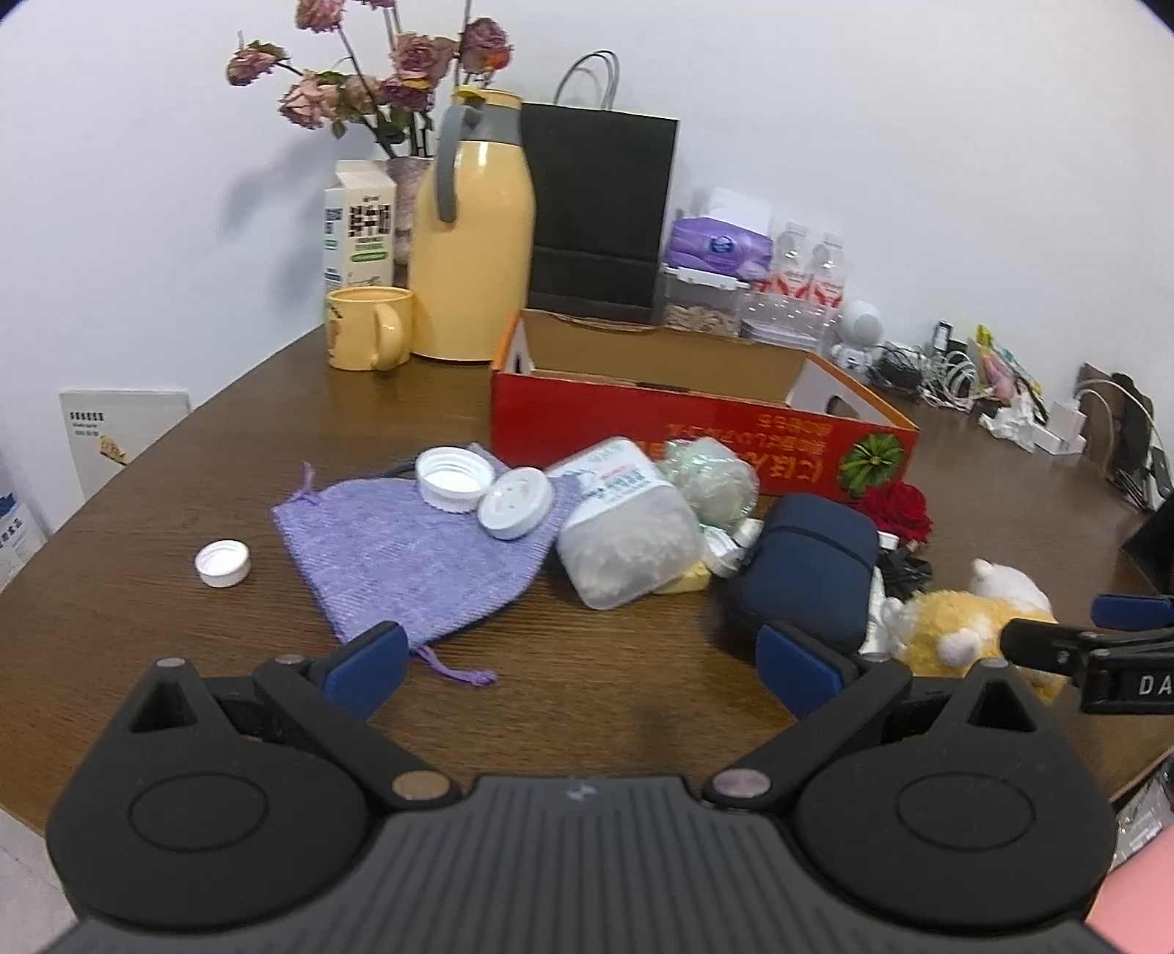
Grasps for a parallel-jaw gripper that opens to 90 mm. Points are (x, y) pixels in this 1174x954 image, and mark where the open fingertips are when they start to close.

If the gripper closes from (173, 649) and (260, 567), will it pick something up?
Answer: No

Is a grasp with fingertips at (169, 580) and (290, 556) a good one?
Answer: No

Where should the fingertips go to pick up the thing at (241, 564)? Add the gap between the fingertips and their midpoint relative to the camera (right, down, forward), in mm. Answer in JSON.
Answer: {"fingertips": [[208, 539], [238, 608]], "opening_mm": 69, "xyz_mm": [-189, 42, 238]}

